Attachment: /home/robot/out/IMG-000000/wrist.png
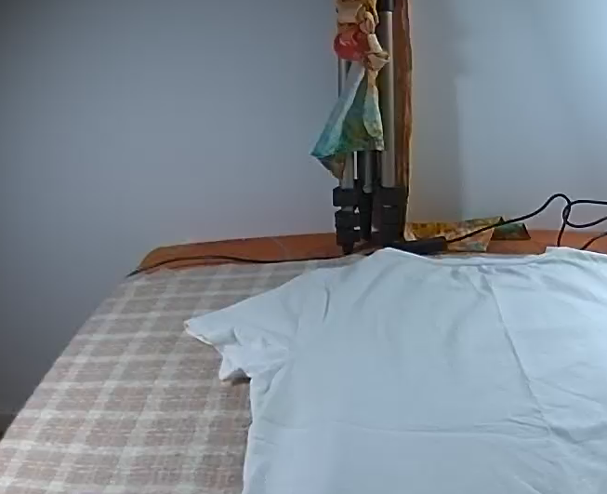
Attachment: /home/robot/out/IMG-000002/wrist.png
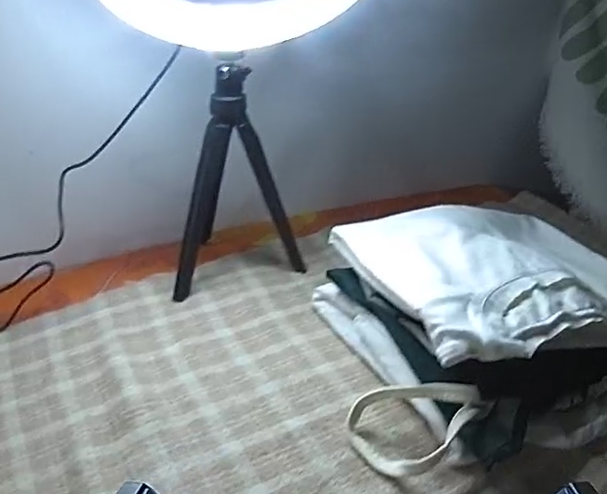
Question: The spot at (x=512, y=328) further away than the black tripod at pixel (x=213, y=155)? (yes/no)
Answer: No.

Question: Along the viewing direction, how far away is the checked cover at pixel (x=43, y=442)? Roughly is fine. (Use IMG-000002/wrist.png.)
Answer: The photo places the checked cover at pixel (x=43, y=442) at a depth of 357 mm.

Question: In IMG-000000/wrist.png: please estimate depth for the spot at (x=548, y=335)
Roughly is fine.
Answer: The z-distance from the camera to the spot at (x=548, y=335) is 448 mm.

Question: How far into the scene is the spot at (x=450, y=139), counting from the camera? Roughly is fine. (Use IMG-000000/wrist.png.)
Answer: The z-distance from the camera to the spot at (x=450, y=139) is 655 mm.

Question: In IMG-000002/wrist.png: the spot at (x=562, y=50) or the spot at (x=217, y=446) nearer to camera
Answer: Looking at the spot at (x=562, y=50) and the spot at (x=217, y=446), the camera sits closer to the spot at (x=217, y=446).

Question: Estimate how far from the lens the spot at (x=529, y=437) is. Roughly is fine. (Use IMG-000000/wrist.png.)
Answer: The distance between the lens and the spot at (x=529, y=437) is 337 mm.

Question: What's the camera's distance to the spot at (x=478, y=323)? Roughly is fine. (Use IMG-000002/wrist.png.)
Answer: The z-distance from the camera to the spot at (x=478, y=323) is 339 mm.

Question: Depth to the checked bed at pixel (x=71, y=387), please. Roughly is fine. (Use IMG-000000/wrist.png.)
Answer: The range from the camera to the checked bed at pixel (x=71, y=387) is 456 mm.

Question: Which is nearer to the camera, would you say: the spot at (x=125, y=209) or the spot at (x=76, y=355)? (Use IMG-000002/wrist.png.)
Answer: When the spot at (x=125, y=209) and the spot at (x=76, y=355) are compared by distance to the camera, the closer is the spot at (x=76, y=355).

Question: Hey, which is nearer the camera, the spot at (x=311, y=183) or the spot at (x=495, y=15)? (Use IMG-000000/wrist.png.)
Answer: Between the spot at (x=311, y=183) and the spot at (x=495, y=15), the one more in the foreground is the spot at (x=495, y=15).

